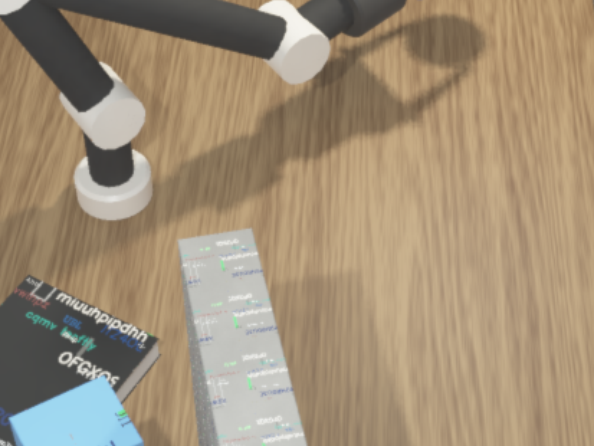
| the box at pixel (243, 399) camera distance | 87 cm |
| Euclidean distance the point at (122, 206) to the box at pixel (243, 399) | 54 cm |
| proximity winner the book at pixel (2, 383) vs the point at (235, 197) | The book at pixel (2, 383) |
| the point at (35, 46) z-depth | 121 cm |
